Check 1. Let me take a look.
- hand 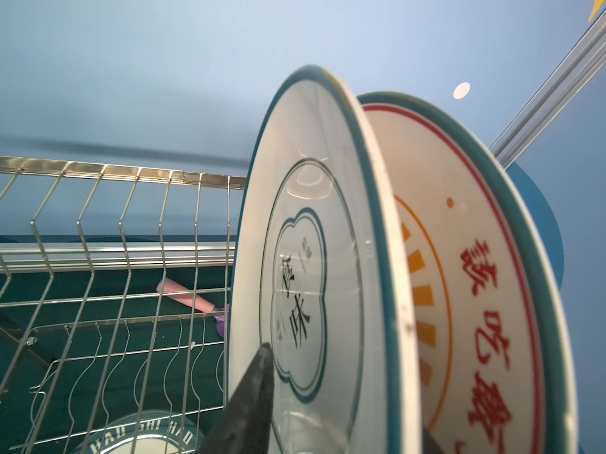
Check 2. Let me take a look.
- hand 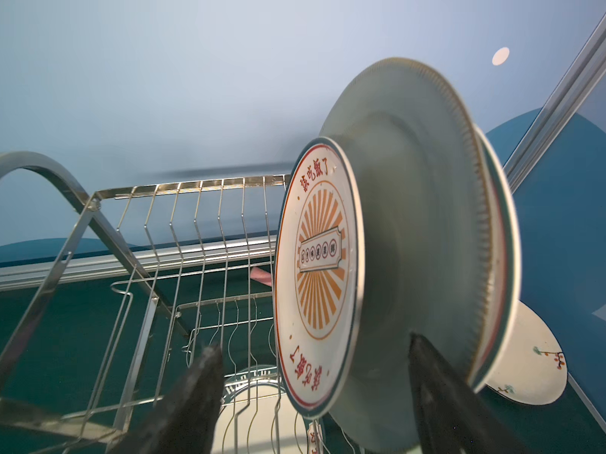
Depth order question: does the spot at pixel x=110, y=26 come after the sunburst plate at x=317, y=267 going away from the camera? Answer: Yes.
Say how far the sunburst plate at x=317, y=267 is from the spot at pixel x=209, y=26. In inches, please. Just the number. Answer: 12.1
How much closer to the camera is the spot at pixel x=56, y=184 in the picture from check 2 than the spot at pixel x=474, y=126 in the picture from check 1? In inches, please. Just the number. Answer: 8.3
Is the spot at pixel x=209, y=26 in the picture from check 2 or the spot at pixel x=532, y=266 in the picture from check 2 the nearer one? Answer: spot at pixel x=209, y=26 in the picture from check 2
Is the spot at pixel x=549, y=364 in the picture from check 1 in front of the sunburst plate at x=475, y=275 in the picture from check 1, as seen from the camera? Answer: Yes.
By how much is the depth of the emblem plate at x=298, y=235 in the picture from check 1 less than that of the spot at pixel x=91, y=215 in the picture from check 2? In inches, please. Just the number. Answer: 4.7
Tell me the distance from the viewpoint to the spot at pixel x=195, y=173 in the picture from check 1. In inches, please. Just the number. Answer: 8.6
